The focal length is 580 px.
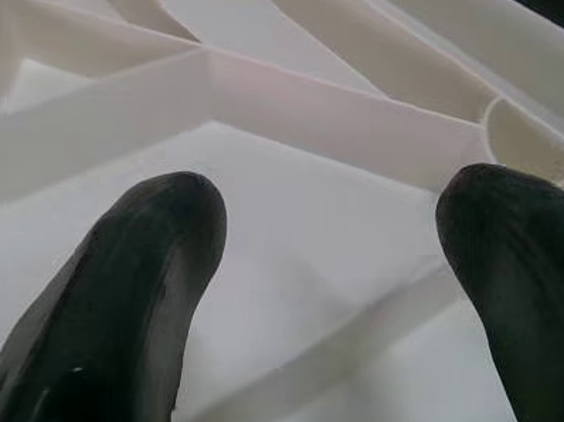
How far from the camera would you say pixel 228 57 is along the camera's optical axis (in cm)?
17.4

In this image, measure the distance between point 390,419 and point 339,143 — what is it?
8.1 cm

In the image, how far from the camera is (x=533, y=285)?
72mm

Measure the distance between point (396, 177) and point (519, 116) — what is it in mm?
40

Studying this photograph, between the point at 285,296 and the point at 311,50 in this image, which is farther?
the point at 311,50

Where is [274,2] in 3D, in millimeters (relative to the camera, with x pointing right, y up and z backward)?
(-3, 87, -230)

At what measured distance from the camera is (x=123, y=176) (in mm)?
166

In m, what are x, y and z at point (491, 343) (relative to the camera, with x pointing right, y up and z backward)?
(0.031, -0.019, -0.085)

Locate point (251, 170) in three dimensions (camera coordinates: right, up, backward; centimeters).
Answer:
(-0.9, 1.2, -17.1)

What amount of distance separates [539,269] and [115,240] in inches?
2.06

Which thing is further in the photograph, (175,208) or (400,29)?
(400,29)

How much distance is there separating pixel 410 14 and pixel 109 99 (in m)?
0.127

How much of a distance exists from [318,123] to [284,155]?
14 millimetres

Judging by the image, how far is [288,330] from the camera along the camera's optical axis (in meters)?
0.134

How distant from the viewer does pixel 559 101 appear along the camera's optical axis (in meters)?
0.188

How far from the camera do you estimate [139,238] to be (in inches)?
2.84

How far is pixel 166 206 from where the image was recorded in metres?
0.081

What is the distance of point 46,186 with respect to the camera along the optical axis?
0.159m

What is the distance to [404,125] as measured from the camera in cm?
16.5

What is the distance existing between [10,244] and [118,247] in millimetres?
95

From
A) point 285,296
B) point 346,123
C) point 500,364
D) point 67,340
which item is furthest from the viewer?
point 346,123

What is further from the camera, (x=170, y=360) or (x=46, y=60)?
(x=46, y=60)

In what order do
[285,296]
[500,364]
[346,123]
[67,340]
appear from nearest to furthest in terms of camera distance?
[67,340] < [500,364] < [285,296] < [346,123]
